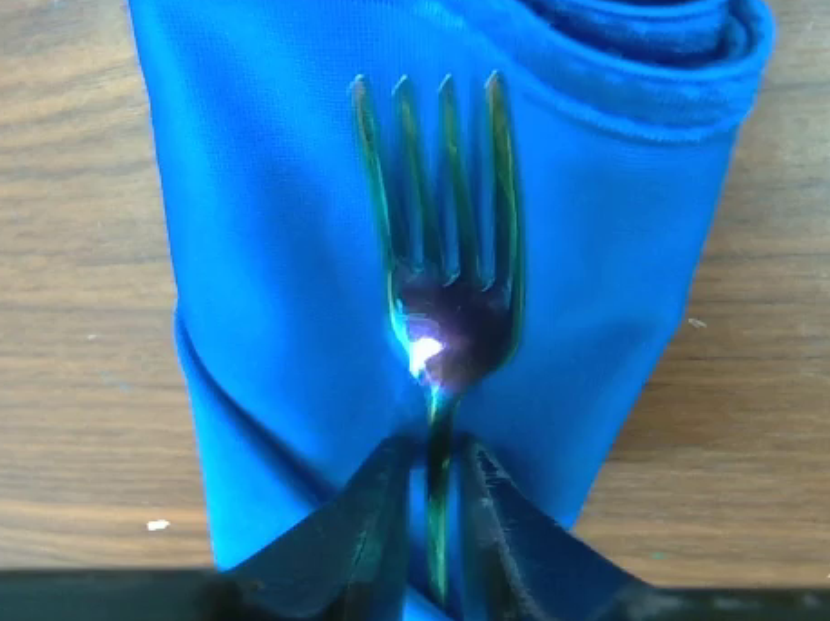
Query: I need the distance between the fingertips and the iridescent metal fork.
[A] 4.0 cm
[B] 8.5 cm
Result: [A] 4.0 cm
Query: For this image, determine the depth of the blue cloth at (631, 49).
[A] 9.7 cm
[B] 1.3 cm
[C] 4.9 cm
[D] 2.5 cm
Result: [A] 9.7 cm
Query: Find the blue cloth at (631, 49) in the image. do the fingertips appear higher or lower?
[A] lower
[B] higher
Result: [A] lower
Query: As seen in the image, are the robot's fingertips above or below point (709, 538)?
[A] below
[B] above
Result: [B] above
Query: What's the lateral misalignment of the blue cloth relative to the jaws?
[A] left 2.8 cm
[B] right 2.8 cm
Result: [B] right 2.8 cm
